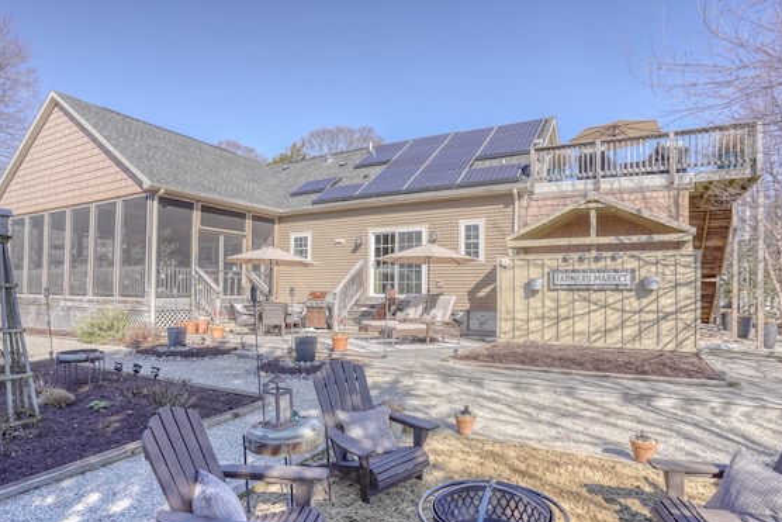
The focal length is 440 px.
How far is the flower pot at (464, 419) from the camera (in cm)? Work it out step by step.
Endpoints: (466, 405), (466, 436)
Actual size ≈ 30.2 cm
Apparent size = 436 - 405 = 31 px
Distance = focal length × actual size / apparent size = 440 × 30.2 / 31 = 428.6 cm
